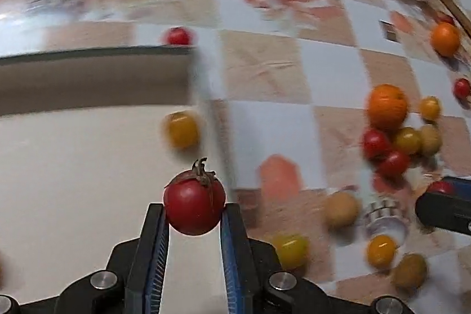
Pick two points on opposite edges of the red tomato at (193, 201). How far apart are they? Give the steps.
Physical size ~ 2.1 cm
Endpoints: (178, 175), (210, 229)
Apparent size = sqrt((210 - 178)**2 + (229 - 175)**2) = 63 px
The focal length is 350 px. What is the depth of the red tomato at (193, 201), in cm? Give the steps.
Distance = focal length * physical size / apparent size = 350 * 2.1 / 63 = 11.7 cm
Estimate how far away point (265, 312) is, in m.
0.070
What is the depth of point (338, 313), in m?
0.068
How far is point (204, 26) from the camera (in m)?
0.261
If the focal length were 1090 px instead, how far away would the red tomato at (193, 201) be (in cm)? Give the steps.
Distance = focal length * physical size / apparent size = 1090 * 2.1 / 63 = 36.3 cm
